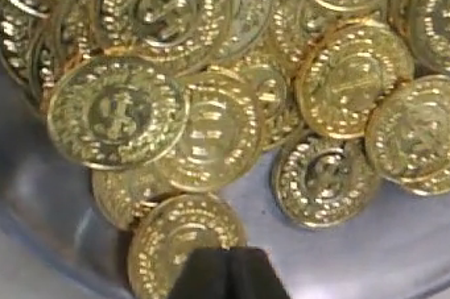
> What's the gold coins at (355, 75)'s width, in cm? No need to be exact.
Something like 3 cm.
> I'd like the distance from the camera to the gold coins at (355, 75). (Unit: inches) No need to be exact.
About 7 in from the camera.
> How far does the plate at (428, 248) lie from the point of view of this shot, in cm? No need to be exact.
21 cm from the camera.
